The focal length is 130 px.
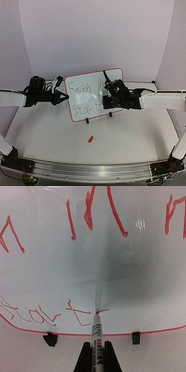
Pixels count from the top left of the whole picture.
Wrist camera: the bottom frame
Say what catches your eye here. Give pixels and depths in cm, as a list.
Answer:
- marker [97, 335]: 10.6 cm

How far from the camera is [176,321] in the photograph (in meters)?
0.17

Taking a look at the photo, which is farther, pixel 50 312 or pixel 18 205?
pixel 50 312

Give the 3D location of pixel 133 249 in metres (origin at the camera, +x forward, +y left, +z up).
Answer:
(0.098, -0.031, 0.023)

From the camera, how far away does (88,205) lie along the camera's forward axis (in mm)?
78

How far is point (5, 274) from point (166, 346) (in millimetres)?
278

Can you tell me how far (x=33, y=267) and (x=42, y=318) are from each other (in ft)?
0.33

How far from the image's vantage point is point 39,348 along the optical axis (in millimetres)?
238

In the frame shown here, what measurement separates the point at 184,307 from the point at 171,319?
0.101 feet

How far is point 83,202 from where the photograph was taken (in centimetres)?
7.7

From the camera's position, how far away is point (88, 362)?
0.221 ft

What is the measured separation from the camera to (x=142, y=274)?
0.11m

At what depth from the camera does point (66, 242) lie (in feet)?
0.33

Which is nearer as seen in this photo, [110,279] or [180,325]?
[110,279]

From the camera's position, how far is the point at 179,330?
20.7cm

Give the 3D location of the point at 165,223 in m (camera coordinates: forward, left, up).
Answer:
(0.080, -0.051, 0.040)

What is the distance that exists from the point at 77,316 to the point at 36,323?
0.09 m

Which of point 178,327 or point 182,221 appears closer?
point 182,221
